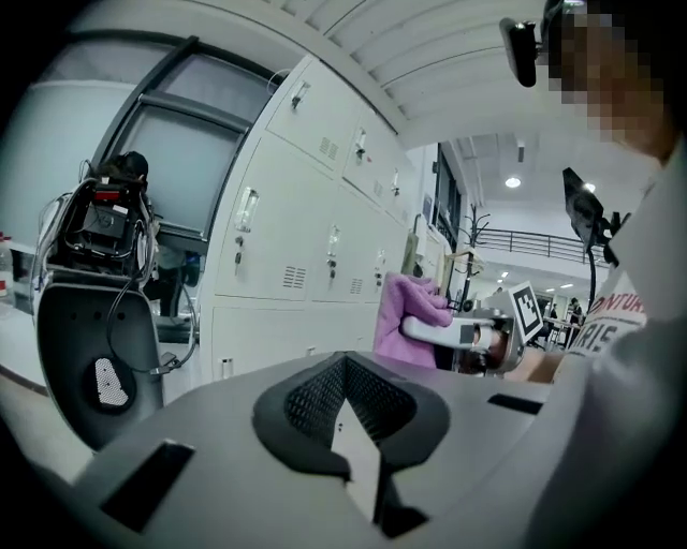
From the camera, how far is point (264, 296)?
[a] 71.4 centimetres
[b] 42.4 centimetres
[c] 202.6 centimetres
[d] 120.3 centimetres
[b]
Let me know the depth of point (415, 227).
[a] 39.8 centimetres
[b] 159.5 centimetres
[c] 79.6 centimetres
[b]
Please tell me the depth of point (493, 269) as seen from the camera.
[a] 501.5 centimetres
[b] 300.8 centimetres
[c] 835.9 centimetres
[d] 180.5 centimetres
[a]
